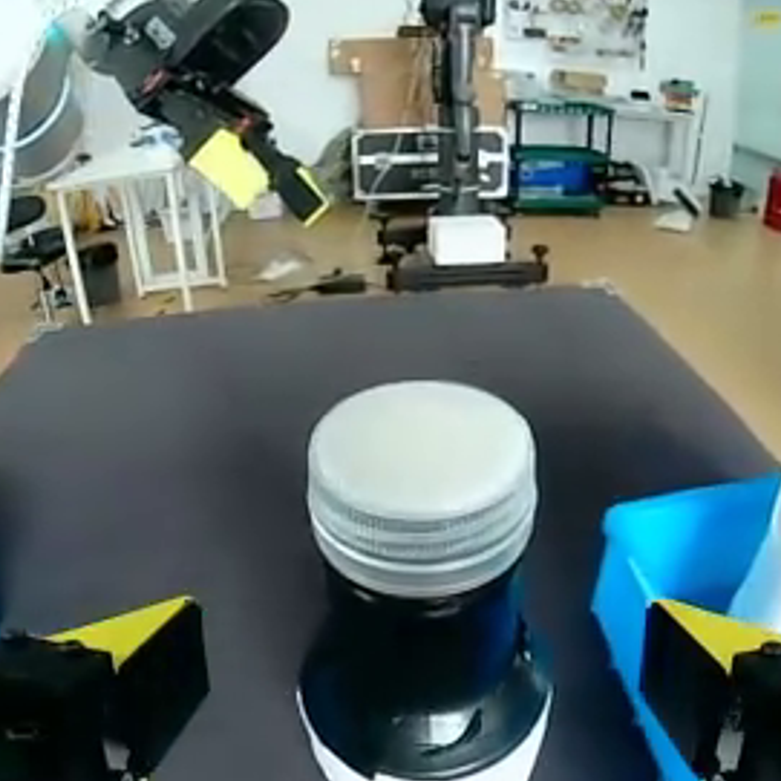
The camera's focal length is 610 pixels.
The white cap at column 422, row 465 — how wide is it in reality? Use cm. Somewhere near 3.7cm.
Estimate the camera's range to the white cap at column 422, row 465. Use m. It's roughly 0.098m from the lens.
